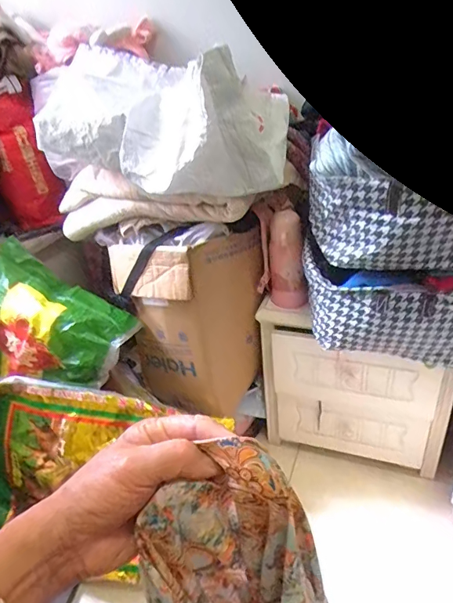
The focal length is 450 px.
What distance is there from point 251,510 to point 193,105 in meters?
0.690

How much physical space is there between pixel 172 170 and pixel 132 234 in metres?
0.229

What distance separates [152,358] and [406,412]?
2.002 ft

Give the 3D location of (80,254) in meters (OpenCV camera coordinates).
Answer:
(-0.449, -0.143, 1.374)

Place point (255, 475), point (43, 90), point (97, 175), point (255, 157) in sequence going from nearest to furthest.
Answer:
point (255, 475), point (255, 157), point (97, 175), point (43, 90)

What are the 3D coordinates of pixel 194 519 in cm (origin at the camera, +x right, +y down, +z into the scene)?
(-2.1, 14.2, 29.2)

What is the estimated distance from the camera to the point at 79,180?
1.024 metres

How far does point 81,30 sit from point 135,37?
5.57 inches

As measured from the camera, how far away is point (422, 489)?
44.81 inches

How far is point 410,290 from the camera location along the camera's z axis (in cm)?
77.5

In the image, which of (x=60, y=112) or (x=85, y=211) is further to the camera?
(x=85, y=211)

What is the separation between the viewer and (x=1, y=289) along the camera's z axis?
1.075 metres

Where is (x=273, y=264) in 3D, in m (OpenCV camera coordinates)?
(0.106, -0.085, 1.016)

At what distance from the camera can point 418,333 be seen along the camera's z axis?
81.4 centimetres

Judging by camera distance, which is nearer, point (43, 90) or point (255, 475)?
point (255, 475)

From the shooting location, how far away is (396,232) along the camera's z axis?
69.9 cm

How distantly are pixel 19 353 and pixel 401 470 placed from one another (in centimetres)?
102.1

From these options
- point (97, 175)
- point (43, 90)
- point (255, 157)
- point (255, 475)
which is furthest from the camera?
point (43, 90)

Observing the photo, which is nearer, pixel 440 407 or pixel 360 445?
pixel 440 407

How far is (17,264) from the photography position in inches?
43.83

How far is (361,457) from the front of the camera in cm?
124.1

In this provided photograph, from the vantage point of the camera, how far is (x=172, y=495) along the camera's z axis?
11.24 inches

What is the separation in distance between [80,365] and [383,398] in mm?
699
